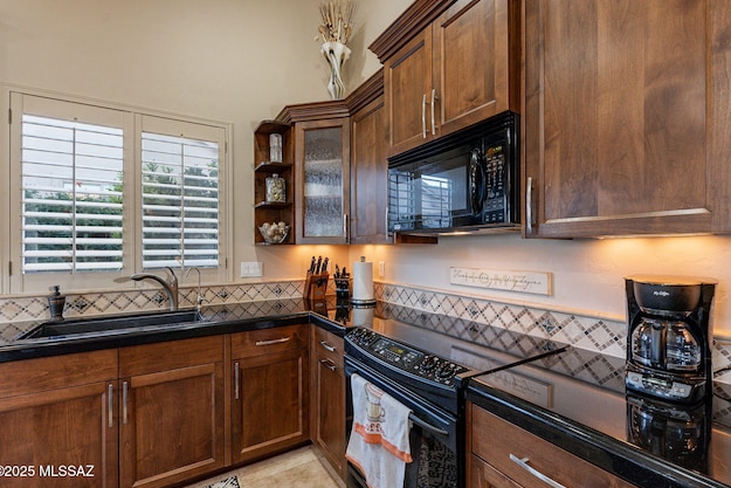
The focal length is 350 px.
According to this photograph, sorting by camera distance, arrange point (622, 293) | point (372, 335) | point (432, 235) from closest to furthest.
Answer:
point (622, 293)
point (372, 335)
point (432, 235)

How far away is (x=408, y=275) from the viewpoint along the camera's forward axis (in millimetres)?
2402

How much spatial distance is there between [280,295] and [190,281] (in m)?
0.65

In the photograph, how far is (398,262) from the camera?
2.50m

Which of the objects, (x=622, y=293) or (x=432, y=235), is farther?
(x=432, y=235)

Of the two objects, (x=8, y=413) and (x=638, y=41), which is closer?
(x=638, y=41)

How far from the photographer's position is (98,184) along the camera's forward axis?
218 centimetres

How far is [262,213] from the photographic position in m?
2.75

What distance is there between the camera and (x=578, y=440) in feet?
2.66

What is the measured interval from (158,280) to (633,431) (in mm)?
2390

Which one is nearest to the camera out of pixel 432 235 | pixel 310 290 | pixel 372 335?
pixel 372 335

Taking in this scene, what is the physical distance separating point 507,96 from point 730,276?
35.0 inches

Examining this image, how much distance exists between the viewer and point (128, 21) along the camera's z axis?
2294mm

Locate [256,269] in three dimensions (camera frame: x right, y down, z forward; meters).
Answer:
(-0.83, 0.20, 2.70)

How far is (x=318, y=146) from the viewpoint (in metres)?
2.52

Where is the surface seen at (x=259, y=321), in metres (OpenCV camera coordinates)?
(-0.62, 0.45, 2.07)

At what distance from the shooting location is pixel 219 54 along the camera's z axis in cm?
260

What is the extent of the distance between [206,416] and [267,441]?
0.41 m

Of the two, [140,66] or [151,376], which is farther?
[140,66]

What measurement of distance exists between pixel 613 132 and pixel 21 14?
9.88ft

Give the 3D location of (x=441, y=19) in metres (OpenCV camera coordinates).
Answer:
(0.33, -0.98, 1.55)

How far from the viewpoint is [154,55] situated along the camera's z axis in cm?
238

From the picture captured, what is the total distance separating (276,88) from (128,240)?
155 centimetres
